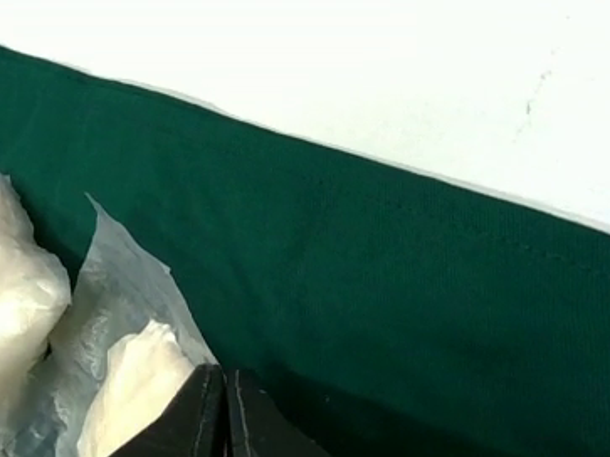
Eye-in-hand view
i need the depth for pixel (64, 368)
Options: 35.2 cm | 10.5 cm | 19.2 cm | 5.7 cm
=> 19.2 cm
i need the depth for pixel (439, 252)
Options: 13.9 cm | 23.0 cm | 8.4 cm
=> 13.9 cm
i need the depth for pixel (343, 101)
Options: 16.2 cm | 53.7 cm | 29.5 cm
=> 16.2 cm
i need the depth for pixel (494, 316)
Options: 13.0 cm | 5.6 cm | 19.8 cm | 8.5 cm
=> 13.0 cm
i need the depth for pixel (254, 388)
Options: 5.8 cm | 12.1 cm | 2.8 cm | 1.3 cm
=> 12.1 cm
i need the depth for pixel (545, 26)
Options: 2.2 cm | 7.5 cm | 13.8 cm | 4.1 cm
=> 13.8 cm
